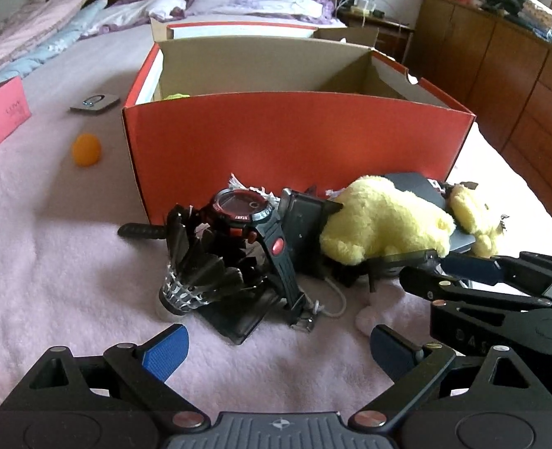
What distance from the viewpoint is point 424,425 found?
0.050m

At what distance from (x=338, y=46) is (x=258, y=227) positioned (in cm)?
37.4

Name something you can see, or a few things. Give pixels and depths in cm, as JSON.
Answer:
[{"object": "pink blanket", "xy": [46, 260], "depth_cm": 23.1}, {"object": "orange ball", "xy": [86, 148], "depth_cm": 31.7}, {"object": "black shuttlecock", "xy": [195, 269], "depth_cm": 18.0}, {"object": "open red box", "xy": [295, 136], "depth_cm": 24.4}, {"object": "black-and-red sport watch", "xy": [244, 215], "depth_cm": 18.5}]

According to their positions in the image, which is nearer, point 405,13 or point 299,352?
point 299,352

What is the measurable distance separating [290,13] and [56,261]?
1.517 meters

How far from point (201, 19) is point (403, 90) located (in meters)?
1.174

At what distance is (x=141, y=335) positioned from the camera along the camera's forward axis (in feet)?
0.652

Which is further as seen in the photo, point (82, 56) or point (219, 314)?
point (82, 56)

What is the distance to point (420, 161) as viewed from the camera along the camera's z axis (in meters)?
0.294

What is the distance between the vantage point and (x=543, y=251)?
0.309m

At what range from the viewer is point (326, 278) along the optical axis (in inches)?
9.68

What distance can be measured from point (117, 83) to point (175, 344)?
0.612 meters

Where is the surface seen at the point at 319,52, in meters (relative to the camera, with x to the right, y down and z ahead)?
(0.064, -0.263, 0.415)

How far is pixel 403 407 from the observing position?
5.9 cm

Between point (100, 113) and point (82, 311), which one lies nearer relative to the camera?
point (82, 311)

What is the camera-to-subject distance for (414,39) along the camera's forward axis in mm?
1713

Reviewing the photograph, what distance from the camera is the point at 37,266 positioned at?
225 millimetres

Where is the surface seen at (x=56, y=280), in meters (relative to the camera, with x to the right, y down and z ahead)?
(-0.194, 0.044, 0.218)
